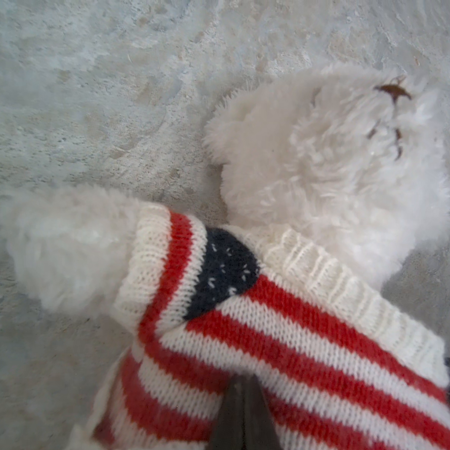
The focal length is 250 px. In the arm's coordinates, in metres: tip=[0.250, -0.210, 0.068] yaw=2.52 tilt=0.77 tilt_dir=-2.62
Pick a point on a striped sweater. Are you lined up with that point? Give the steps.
Striped sweater: at (233, 300)
Spot straight below the gripper: (198, 358)
Gap right in the picture ≈ -0.006 m, after correcting for the viewing angle (in raw pixels, the point is right of the landing spot)
Gap up in the picture ≈ 0.030 m
Picture right, in the arm's axes = (cos(yaw), sin(yaw)) = (cos(2.52), sin(2.52)) = (-0.813, 0.582)
Picture up, in the arm's axes = (-sin(yaw), cos(yaw)) = (-0.582, -0.813)
Move = gap right * picture right + gap up * picture up = -0.006 * (-0.813, 0.582) + 0.030 * (-0.582, -0.813) = (-0.013, -0.028) m
Target = tip + move = (0.250, -0.210) + (-0.013, -0.028) = (0.237, -0.238) m
Distance to move = sqrt((-0.013)^2 + (-0.028)^2) = 0.031 m
Lined up (within 0.02 m)? 0.031 >= 0.02, so no
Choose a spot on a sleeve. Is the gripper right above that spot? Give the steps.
Sleeve: at (192, 266)
Spot straight below the gripper: (198, 358)
Gap right in the picture ≈ -0.021 m
Gap up in the picture ≈ 0.041 m
Picture right, in the arm's axes = (cos(yaw), sin(yaw)) = (cos(2.52), sin(2.52)) = (-0.813, 0.582)
Picture up, in the arm's axes = (-sin(yaw), cos(yaw)) = (-0.582, -0.813)
Move = gap right * picture right + gap up * picture up = -0.021 * (-0.813, 0.582) + 0.041 * (-0.582, -0.813) = (-0.007, -0.046) m
Target = tip + move = (0.250, -0.210) + (-0.007, -0.046) = (0.243, -0.256) m
Distance to move = sqrt((-0.007)^2 + (-0.046)^2) = 0.047 m
Lined up (within 0.02 m)? 0.047 >= 0.02, so no
